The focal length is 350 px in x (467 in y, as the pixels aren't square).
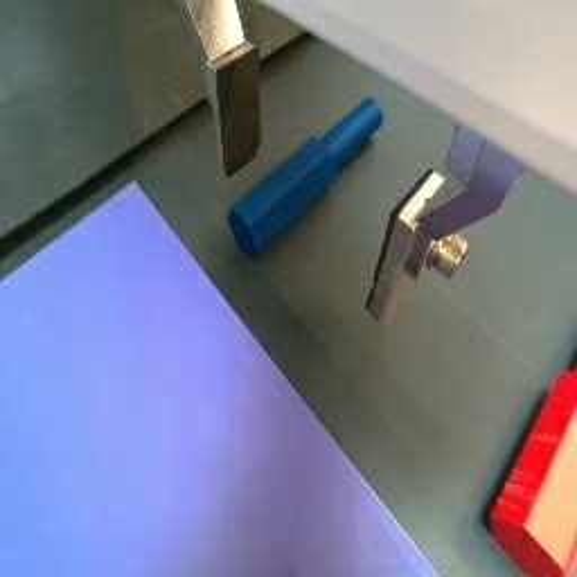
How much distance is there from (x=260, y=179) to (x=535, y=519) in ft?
0.52

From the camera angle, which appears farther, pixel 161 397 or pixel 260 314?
pixel 260 314

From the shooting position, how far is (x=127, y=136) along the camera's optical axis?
194 mm

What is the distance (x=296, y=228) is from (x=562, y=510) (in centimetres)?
13.0

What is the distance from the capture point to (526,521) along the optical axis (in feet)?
0.35

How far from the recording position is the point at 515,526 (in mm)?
108

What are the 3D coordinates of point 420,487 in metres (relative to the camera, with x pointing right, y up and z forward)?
(0.051, -0.054, 0.128)

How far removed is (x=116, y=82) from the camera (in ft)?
0.62

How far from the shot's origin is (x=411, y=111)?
0.22 m

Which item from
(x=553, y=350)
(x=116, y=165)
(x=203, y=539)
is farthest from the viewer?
(x=116, y=165)

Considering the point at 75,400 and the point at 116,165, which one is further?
the point at 116,165

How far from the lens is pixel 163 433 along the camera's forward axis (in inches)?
3.25

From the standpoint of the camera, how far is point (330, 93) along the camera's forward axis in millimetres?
228

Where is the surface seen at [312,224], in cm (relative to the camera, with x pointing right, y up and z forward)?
(1.6, 2.6, 18.2)

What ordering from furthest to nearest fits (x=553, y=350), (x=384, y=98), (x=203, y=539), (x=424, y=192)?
(x=384, y=98)
(x=553, y=350)
(x=424, y=192)
(x=203, y=539)

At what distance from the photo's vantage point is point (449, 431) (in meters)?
0.14

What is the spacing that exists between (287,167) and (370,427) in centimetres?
9.6

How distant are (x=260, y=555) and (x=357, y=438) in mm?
72

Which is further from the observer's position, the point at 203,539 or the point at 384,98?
the point at 384,98

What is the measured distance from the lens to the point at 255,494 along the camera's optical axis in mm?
77

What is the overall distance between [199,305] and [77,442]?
3.8cm

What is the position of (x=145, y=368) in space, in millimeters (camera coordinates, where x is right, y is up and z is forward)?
(-35, -15, 90)

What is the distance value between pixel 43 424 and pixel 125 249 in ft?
0.14
